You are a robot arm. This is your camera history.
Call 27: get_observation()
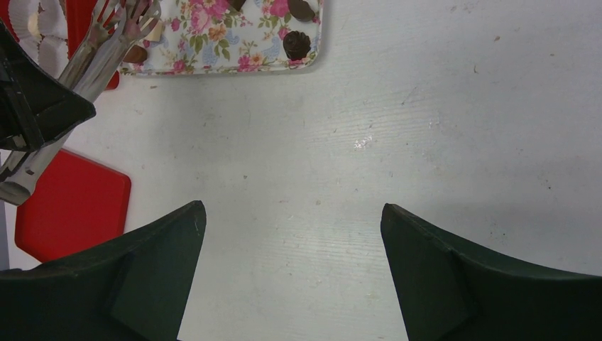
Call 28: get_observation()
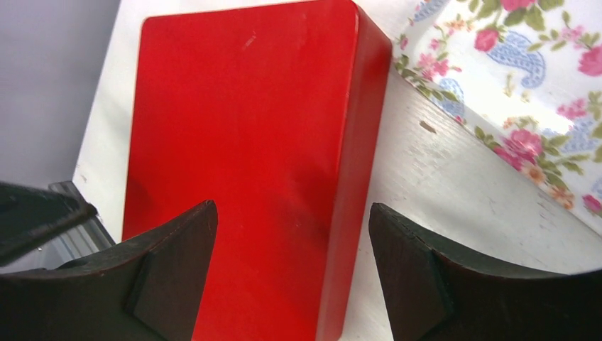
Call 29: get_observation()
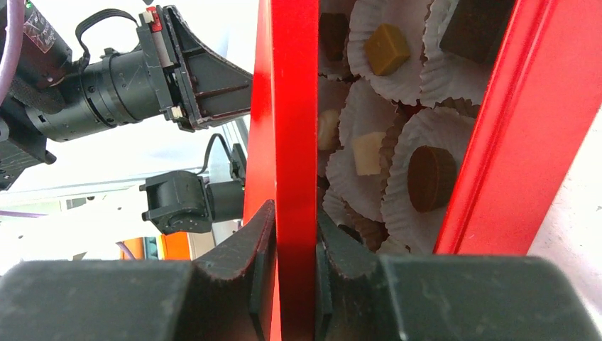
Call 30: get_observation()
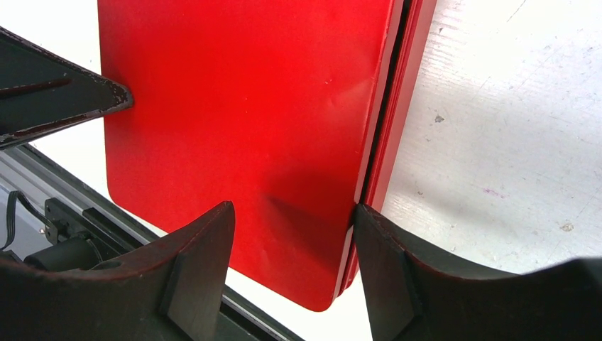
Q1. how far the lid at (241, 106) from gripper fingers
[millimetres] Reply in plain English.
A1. The gap between the jaw tips and the lid at (241, 106) is about 59 millimetres.

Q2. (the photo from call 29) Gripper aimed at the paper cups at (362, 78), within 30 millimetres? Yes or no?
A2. No

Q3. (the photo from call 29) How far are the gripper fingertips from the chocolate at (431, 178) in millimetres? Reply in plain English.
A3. Distance from the claw tips to the chocolate at (431, 178) is estimated at 91 millimetres.

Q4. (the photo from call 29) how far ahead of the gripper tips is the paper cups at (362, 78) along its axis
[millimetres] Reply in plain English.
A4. Along where the gripper points, the separation between its tips and the paper cups at (362, 78) is 120 millimetres.

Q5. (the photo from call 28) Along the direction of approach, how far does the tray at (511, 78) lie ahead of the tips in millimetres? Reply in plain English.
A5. In the gripper's forward direction, the gap from the tips to the tray at (511, 78) measures 73 millimetres.

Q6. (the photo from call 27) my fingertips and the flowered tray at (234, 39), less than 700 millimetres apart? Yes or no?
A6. Yes

